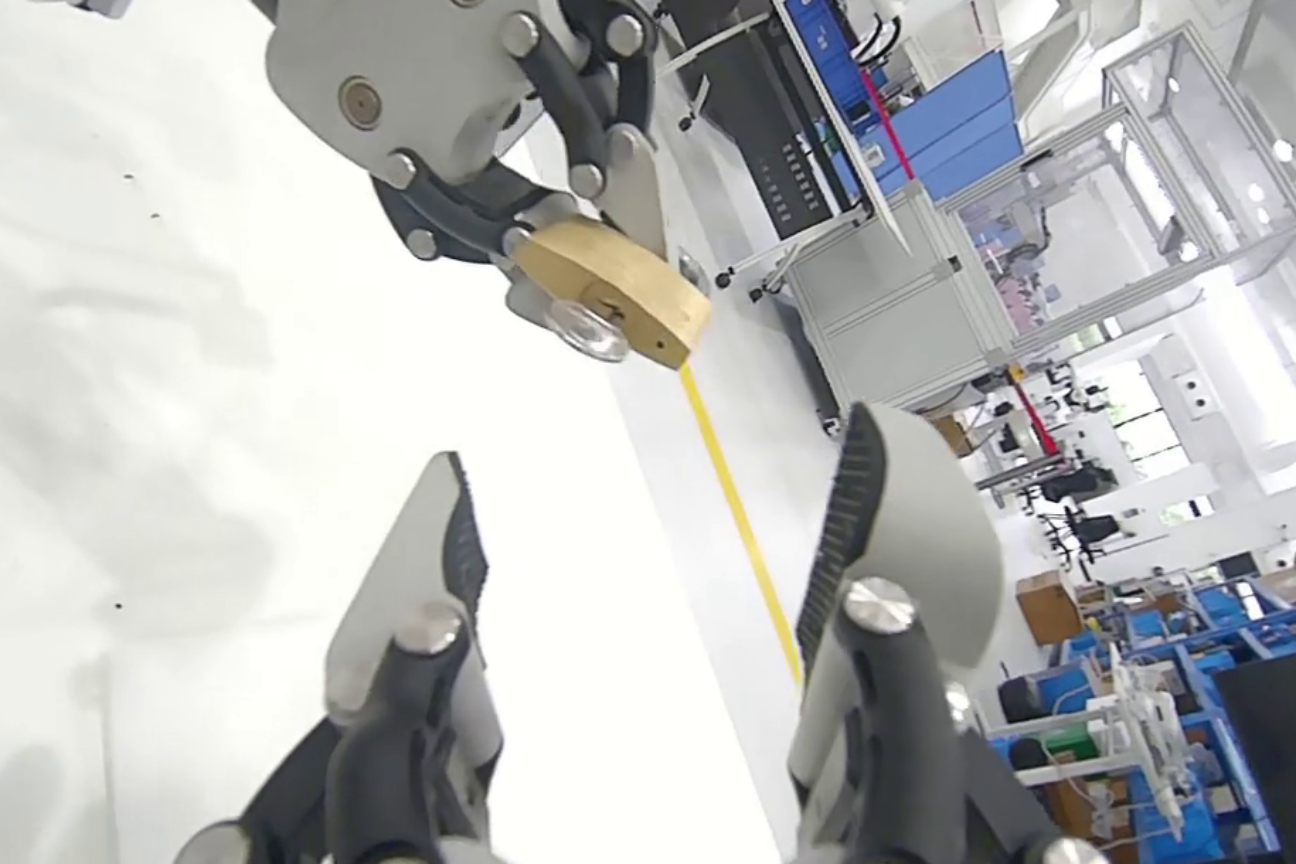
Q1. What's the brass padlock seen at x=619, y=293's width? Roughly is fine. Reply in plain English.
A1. It measures about 2 centimetres.

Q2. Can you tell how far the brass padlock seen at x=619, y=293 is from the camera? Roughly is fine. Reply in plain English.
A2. Maybe 17 centimetres.

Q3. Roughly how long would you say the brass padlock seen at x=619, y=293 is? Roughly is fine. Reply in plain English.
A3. Probably 5 centimetres.

